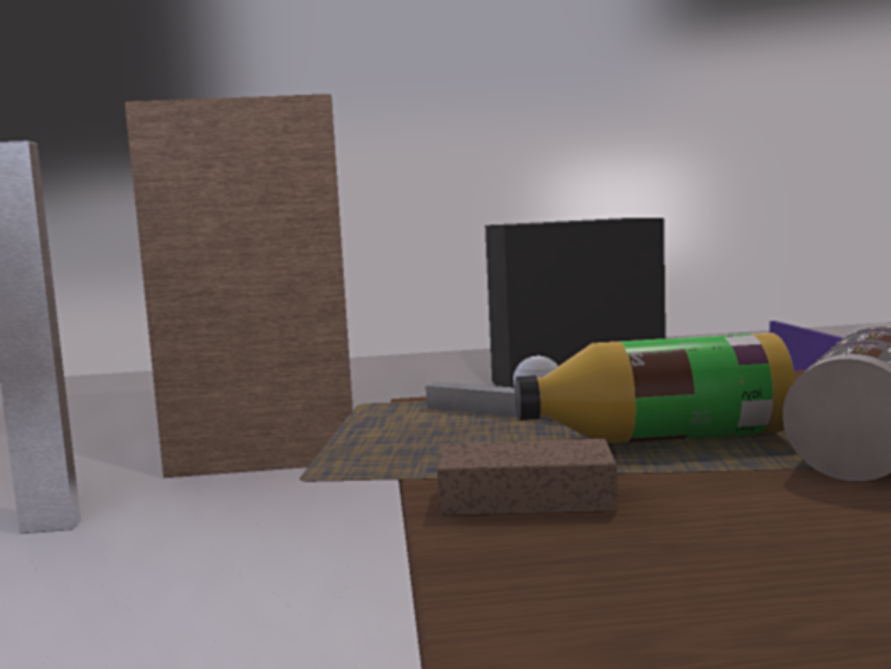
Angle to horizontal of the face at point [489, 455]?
0°.
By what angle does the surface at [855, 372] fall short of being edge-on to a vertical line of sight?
0°.
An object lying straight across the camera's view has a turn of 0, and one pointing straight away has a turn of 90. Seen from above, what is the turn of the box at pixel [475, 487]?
4°.
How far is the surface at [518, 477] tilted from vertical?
0°.
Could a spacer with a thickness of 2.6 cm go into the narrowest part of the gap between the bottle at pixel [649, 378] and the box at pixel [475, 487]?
Yes.
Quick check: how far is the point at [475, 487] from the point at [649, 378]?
15.4 cm.
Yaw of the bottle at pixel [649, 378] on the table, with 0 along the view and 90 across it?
87°.
